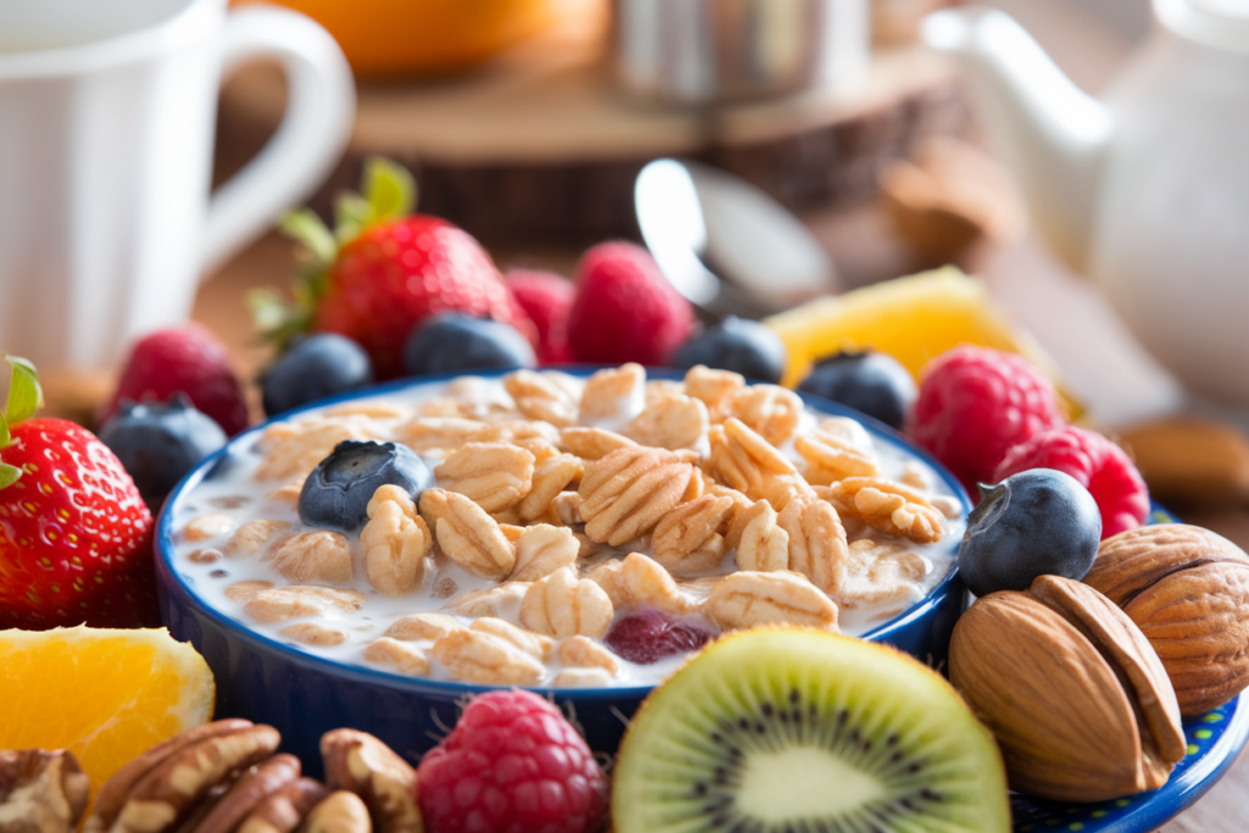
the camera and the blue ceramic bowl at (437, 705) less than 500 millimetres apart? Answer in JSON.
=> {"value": true}
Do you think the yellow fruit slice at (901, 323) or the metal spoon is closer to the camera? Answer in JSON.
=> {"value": "yellow fruit slice"}
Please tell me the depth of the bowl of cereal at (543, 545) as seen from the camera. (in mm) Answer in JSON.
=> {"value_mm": 290}
